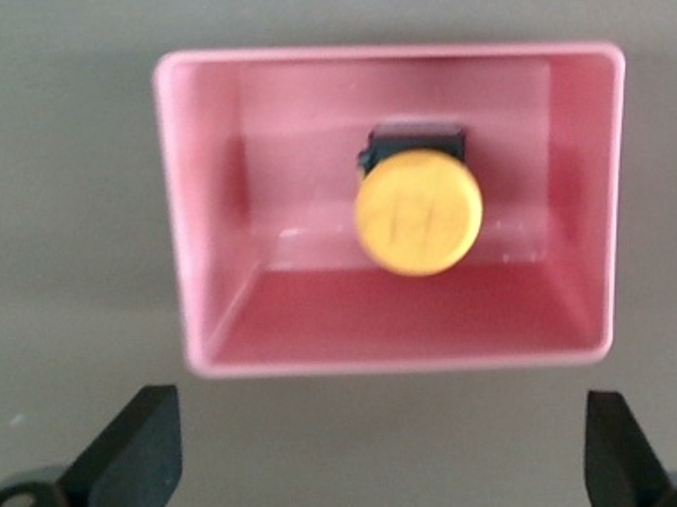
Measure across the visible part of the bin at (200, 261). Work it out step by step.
Physical size ≈ 14.6 cm
Edge pixels: (170, 215), (616, 203)
Size in the image = sqrt((616 - 170)^2 + (215 - 203)^2) = 446 px
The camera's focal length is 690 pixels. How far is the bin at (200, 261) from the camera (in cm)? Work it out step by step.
Depth = focal length * physical size / size in the image = 690 * 14.6 / 446 = 22.6 cm
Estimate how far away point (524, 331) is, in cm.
25.5
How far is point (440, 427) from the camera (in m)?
0.32
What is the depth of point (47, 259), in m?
0.29
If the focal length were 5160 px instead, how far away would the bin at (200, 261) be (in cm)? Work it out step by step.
Depth = focal length * physical size / size in the image = 5160 * 14.6 / 446 = 168.9 cm
